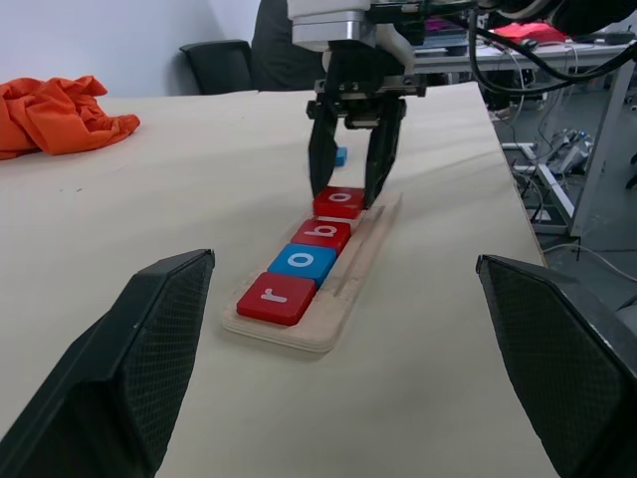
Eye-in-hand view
Input: camera to the spot at (237, 299) distance pls
Reply in plain English.
Output: The distance from the camera to the spot at (237, 299) is 190 millimeters.
Input: Depth order question: does the spot at (257, 308) come after the long pale wooden tray at (350, 267) going away from the camera? (yes/no)
Output: no
Input: Please report the distance between the lens and the spot at (469, 151). Reply in plain English.
Output: The camera is separated from the spot at (469, 151) by 373 millimeters.
